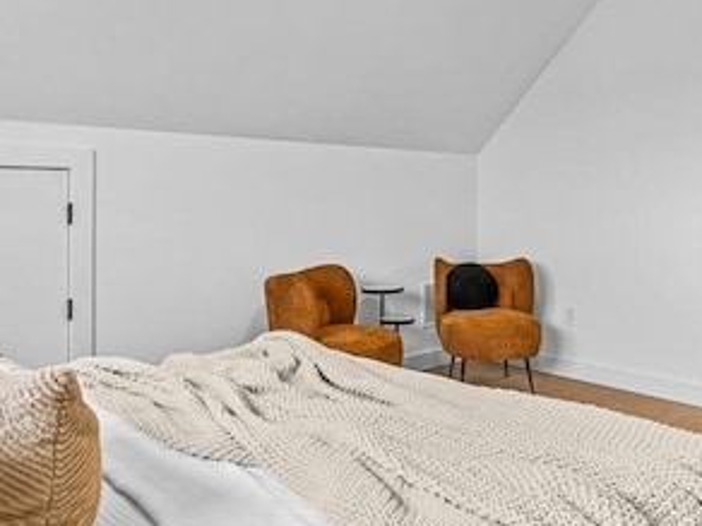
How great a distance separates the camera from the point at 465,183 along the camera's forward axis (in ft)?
16.5

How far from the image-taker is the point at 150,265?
12.2 feet

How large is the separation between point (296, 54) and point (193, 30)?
567 mm

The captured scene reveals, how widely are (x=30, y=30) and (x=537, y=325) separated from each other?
9.40 feet

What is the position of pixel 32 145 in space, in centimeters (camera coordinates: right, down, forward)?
(-141, -54, 332)

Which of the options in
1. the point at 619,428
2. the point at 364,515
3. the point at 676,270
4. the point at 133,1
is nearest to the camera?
the point at 364,515

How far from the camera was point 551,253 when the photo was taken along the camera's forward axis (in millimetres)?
4632

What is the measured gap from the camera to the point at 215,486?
140cm

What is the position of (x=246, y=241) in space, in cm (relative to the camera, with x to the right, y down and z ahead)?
(-56, -13, 403)

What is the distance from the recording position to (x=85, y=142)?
346 cm

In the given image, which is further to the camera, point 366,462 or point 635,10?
point 635,10

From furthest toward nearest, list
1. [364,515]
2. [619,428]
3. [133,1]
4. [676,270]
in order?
1. [676,270]
2. [133,1]
3. [619,428]
4. [364,515]

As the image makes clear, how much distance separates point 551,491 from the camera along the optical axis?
1280mm

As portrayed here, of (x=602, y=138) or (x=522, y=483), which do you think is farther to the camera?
(x=602, y=138)

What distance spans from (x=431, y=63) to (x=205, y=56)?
1355 millimetres

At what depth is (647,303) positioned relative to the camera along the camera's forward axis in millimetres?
4146

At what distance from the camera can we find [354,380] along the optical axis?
1942mm

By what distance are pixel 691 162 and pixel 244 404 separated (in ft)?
10.3

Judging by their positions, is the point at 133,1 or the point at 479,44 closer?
the point at 133,1

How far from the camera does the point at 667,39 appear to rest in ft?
12.9

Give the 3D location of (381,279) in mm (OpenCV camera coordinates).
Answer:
(202, 94, 4593)

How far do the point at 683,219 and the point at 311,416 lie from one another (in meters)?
3.02

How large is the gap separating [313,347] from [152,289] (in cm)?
177
